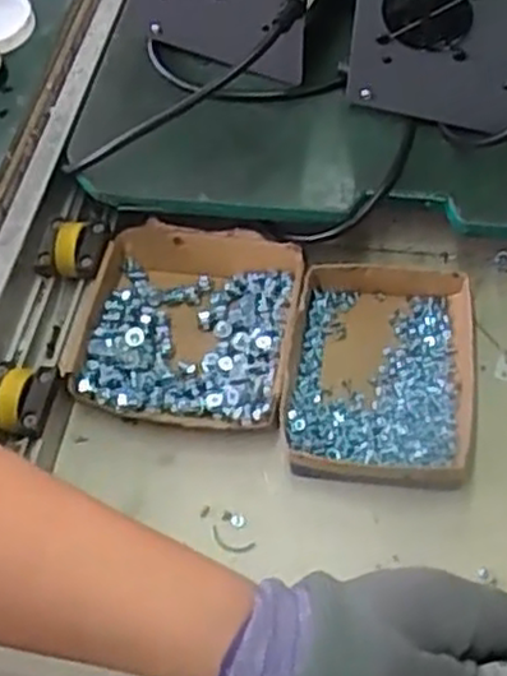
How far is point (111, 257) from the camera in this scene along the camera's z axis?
0.76m

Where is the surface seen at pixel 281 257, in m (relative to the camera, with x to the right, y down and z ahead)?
(0.024, -0.070, 0.745)

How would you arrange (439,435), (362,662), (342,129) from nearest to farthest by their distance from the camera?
(362,662)
(439,435)
(342,129)

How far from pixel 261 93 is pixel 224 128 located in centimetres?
4.8

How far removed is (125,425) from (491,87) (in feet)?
1.30

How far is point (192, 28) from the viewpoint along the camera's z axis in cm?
76.8

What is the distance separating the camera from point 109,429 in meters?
0.70

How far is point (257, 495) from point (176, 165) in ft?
0.94

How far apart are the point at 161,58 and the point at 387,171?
0.26m

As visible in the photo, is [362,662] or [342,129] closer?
[362,662]

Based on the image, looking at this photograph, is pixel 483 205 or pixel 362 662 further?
pixel 483 205

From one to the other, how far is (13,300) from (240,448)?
22.2 cm

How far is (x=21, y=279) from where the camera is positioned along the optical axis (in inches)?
28.62

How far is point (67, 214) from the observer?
757 millimetres

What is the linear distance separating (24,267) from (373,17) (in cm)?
35.0

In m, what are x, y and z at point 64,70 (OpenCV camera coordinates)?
(-0.180, -0.255, 0.814)

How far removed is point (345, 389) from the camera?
699 millimetres

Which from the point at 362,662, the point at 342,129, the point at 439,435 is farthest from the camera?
the point at 342,129

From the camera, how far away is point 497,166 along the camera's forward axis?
2.300 feet

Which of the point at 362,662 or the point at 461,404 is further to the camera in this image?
the point at 461,404

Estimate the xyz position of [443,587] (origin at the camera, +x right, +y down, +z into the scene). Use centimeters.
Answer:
(8.0, 10.4, 37.2)

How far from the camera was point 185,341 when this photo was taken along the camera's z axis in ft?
2.43

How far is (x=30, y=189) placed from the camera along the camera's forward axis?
0.74 metres
